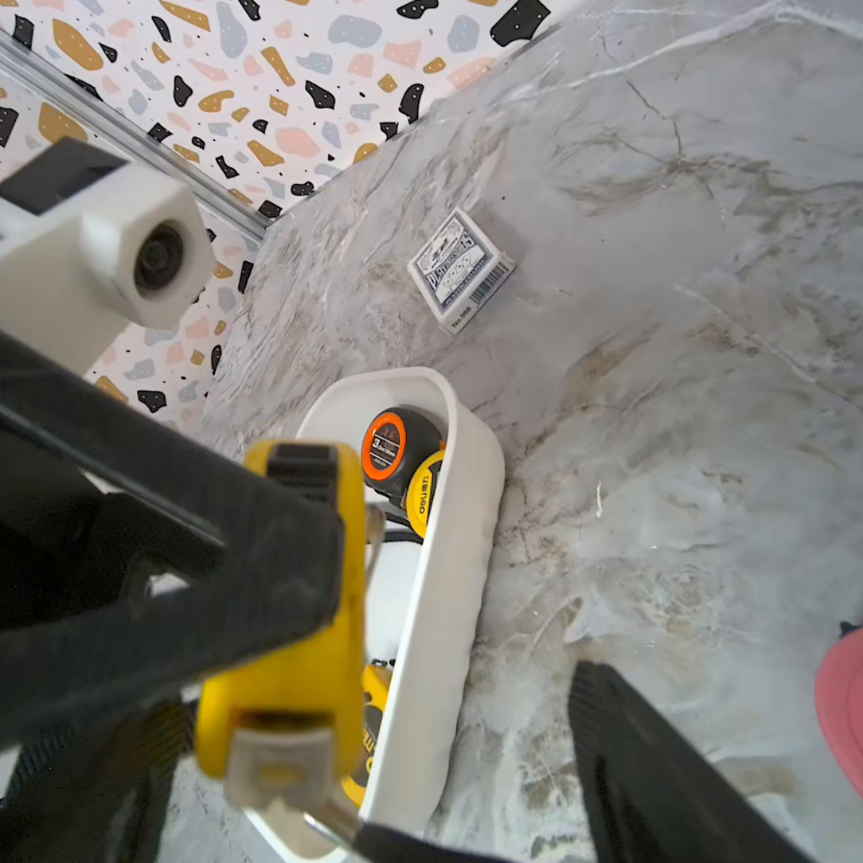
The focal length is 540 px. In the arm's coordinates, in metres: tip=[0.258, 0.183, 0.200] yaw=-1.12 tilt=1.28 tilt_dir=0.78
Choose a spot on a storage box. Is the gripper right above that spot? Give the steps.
Storage box: pixel (460, 266)
Going straight down, the gripper lands at: (757, 775)
Error right in the image ~ -0.077 m
Error up in the image ~ 0.306 m
Image right, in the arm's axes = (cos(yaw), sin(yaw)) = (cos(-1.12), sin(-1.12)) = (0.436, -0.900)
Image up, in the arm's axes = (-sin(yaw), cos(yaw)) = (0.900, 0.436)
Move = error right * image right + error up * image up = -0.077 * (0.436, -0.900) + 0.306 * (0.900, 0.436) = (0.242, 0.203) m
Target = tip + move = (0.258, 0.183) + (0.242, 0.203) = (0.500, 0.386) m
Distance to move = sqrt(0.242**2 + 0.203**2) = 0.316 m
Lined up (within 0.02 m)? 0.316 >= 0.02, so no
